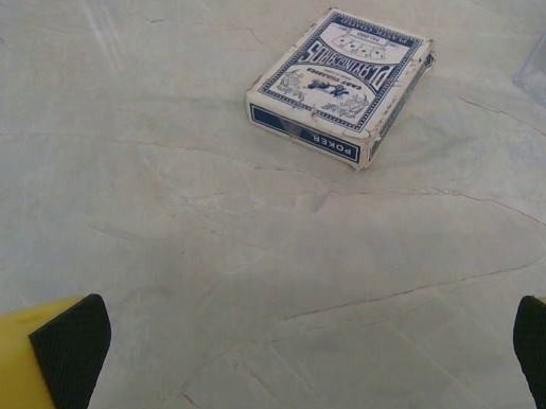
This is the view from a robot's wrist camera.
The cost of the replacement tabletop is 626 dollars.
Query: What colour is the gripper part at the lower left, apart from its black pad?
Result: The gripper part at the lower left is yellow.
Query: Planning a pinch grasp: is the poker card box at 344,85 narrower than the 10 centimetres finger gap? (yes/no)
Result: Yes.
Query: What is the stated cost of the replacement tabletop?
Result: The stated cost of the replacement tabletop is 626 dollars.
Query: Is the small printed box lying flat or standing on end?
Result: Lying flat
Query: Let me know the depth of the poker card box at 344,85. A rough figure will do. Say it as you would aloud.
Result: Twenty centimetres.
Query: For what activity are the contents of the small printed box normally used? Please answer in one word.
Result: Gaming
